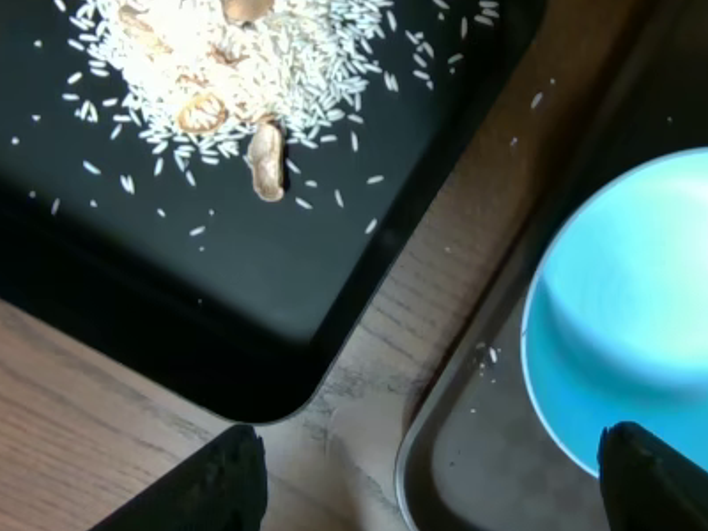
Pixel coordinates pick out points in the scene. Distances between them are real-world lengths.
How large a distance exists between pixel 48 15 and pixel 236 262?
111mm

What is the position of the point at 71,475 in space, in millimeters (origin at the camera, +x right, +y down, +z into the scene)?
(-121, 91, 268)

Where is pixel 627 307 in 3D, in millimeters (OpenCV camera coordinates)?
(107, 16, 214)

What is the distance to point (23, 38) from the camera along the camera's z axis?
0.223m

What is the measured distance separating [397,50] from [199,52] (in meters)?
0.070

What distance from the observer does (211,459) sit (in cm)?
8.3

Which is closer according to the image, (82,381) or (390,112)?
(390,112)

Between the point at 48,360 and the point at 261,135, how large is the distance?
133 millimetres

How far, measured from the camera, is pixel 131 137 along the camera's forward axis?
22.7 cm

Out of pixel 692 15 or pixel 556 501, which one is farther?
pixel 556 501

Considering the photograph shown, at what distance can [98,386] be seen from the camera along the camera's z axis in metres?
0.257

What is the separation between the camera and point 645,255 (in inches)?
8.22

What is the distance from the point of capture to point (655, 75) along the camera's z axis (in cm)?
19.7

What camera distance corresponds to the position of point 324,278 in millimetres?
231

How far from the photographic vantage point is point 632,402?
219mm

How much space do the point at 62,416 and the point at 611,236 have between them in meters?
0.239

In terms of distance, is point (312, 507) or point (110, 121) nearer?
point (110, 121)

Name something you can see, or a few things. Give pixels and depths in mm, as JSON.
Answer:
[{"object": "black tray", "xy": [69, 303], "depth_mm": 218}]
